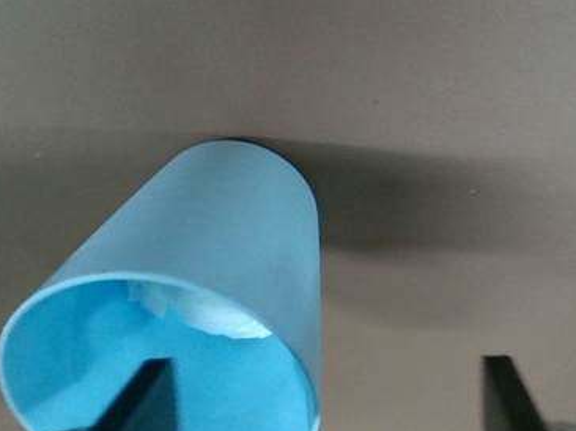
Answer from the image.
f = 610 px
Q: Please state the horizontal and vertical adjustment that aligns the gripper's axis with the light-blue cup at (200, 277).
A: left 2.6 centimetres, then up 3.6 centimetres
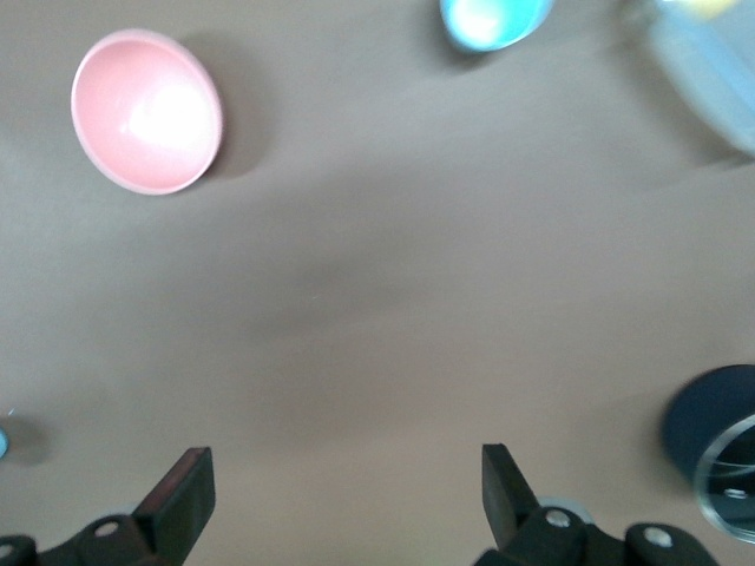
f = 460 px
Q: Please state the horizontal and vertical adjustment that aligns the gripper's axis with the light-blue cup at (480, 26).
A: right 10.3 centimetres, then up 26.1 centimetres
